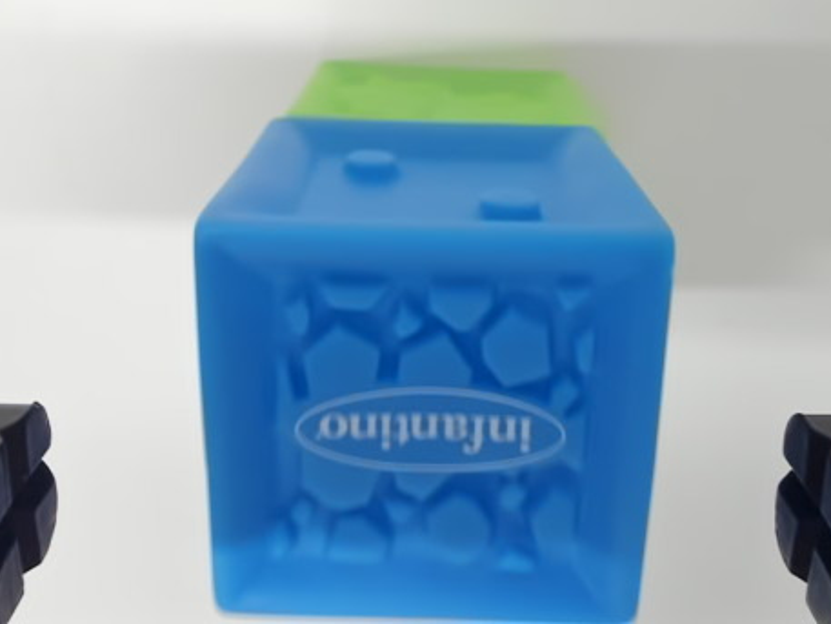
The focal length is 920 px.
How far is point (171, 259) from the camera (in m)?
0.214
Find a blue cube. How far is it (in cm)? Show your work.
Location: (435, 297)
Endpoints: (202, 363), (660, 376)
Span in the image = √((660 − 202)² + (376 − 363)²) = 458 px
Physical span ≈ 5.3 cm
Depth = focal length × physical span / span in the image = 920 × 5.3 / 458 = 10.6 cm
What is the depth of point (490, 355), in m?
0.108
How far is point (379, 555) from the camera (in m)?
0.115
